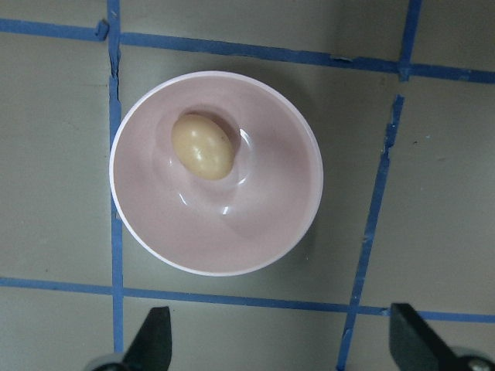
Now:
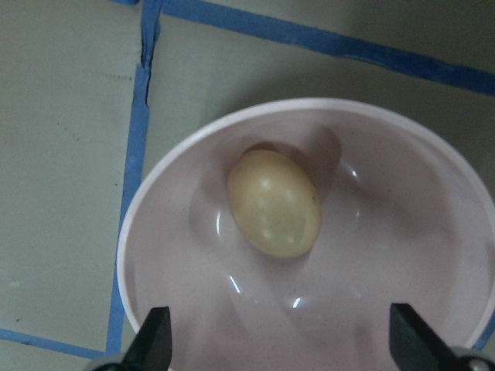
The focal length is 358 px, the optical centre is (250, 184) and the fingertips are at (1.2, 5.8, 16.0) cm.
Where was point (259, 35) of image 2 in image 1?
[180, 49]
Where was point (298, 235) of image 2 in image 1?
[220, 165]
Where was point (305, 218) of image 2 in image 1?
[222, 153]
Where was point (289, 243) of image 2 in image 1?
[215, 171]
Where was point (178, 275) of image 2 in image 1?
[151, 202]
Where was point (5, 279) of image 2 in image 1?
[35, 238]
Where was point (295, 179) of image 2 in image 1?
[212, 129]
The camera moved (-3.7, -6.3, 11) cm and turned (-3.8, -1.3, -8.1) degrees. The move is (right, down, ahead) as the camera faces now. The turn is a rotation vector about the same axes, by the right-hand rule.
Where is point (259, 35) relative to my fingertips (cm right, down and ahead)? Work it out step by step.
Match in image 1: (180, 49)
Lens distortion: small
Without the rotation = (180, 49) rotated by (3.8, 1.3, 8.1) degrees = (208, 13)
Parallax in x = 208 − 259 = -51 px
Pixels from centre = 208 − 250 = -42 px
Depth = (focal length × move right − pixels from centre × move ahead) / parallax = (358 × (-3.7) − (-42) × 11) / (-51) = (-1324.6 − (-462)) / (-51) = -862.6 / (-51) = 16.9 cm
Right of the camera = (x − centre x) × depth / focal length = (259 − 250) × 16.9 / 358 = 0.4 cm
Down from the camera = (y − centre y) × depth / focal length = (35 − 184) × 16.9 / 358 = -7.0 cm
Offset = (right, down, depth) − fingertips = (0.4, -7.0, 16.9) − (1.2, 5.8, 16.0) = (-0.8, -12.8, 0.9) cm
Between the fingers? no
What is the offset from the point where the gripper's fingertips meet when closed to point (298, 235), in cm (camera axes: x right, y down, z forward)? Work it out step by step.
Match in image 1: (220, 165)
Lens distortion: small
Without the rotation = (220, 165) rotated by (3.8, 1.3, 8.1) degrees = (233, 138)
Parallax in y = 138 − 235 = -97 px
Pixels from centre = 138 − 184 = -46 px
Depth = (focal length × move down − pixels from centre × move ahead) / parallax = (358 × (-6.3) − (-46) × 11) / (-97) = (-2255.4 − (-506)) / (-97) = -1749.4 / (-97) = 18.0 cm
Right of the camera = (x − centre x) × depth / focal length = (298 − 250) × 18.0 / 358 = 2.4 cm
Down from the camera = (y − centre y) × depth / focal length = (235 − 184) × 18.0 / 358 = 2.6 cm
Offset = (right, down, depth) − fingertips = (2.4, 2.6, 18.0) − (1.2, 5.8, 16.0) = (1.2, -3.2, 2.0) cm
Between the fingers? no
